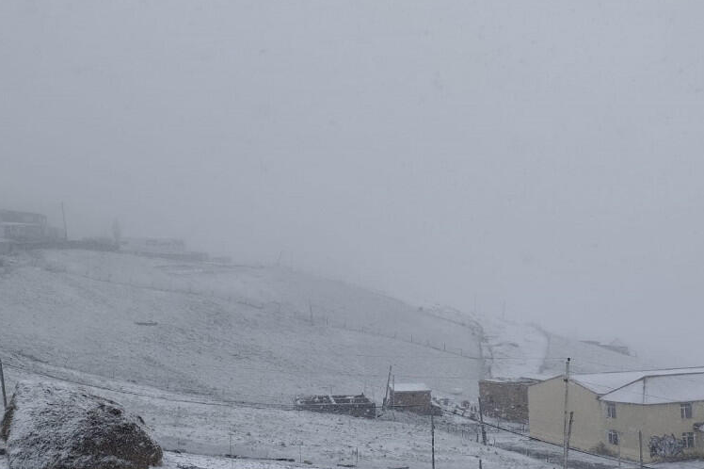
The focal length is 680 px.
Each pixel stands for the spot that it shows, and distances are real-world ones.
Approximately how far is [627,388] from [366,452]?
76.2ft

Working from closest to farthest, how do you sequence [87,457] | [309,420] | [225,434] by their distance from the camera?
[87,457], [225,434], [309,420]

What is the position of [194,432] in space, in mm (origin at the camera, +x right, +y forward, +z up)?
(-9808, 41311, -12356)

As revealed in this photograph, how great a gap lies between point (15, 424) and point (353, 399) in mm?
37279

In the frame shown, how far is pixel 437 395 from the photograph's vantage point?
72218 mm

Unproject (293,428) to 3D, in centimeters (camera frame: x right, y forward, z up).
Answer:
(-418, 4724, -1379)

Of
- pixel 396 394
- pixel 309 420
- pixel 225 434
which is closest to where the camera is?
pixel 225 434

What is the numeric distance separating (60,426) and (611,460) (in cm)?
3976

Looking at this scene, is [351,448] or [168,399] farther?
[168,399]

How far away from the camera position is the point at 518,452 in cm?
4850

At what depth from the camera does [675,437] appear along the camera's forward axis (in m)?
50.8

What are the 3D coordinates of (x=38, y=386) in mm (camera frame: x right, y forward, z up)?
(-12810, 26936, -6231)

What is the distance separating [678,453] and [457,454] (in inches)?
710

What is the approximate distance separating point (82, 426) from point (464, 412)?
45453 millimetres

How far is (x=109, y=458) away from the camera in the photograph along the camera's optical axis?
24693mm

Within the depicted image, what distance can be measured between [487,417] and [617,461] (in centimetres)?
1735

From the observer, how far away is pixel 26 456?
942 inches

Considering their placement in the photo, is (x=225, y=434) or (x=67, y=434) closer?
(x=67, y=434)

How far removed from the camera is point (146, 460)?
25616 mm

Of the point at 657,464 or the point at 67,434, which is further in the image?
the point at 657,464

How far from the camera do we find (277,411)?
5420 centimetres

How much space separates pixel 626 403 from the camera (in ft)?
167

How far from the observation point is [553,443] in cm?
5442
